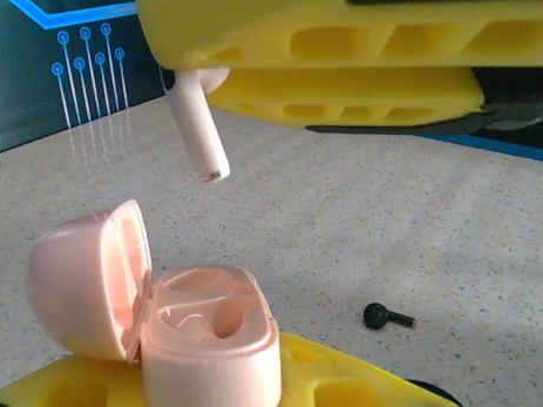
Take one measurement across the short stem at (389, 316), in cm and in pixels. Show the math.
Real size ~ 2.9 cm
Endpoints: (364, 316), (407, 316)
Size in the image = 407 - 364 = 43 px
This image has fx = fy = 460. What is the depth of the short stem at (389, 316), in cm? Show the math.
Depth = focal length * real size / size in the image = 460 * 2.9 / 43 = 31.0 cm
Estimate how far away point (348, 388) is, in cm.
6.6
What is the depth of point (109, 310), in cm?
6.1
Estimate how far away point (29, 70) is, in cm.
60.0
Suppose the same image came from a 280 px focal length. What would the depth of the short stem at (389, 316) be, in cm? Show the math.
Depth = focal length * real size / size in the image = 280 * 2.9 / 43 = 18.9 cm
